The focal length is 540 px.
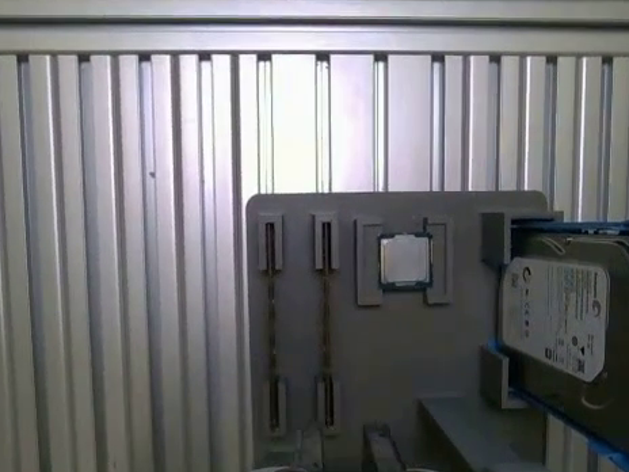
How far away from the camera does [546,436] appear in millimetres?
384

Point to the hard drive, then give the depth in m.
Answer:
(580, 335), 0.270 m

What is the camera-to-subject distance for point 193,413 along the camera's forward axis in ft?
1.206

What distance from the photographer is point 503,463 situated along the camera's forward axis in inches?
9.67

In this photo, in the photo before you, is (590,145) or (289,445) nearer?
(289,445)

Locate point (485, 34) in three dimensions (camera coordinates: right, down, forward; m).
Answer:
(0.117, -0.137, 0.375)

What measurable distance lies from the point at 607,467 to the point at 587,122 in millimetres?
252

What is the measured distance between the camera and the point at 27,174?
1.188ft

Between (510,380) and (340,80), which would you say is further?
(340,80)

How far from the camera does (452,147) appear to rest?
0.374 meters

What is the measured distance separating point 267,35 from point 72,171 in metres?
0.159

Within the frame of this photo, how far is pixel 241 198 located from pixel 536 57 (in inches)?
8.79

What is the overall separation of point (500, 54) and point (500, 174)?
8.1 centimetres

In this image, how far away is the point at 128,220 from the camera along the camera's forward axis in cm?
36.3

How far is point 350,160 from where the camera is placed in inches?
14.58

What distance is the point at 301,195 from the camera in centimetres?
36.2

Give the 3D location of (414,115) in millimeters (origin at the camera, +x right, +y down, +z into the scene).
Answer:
(68, -81, 373)
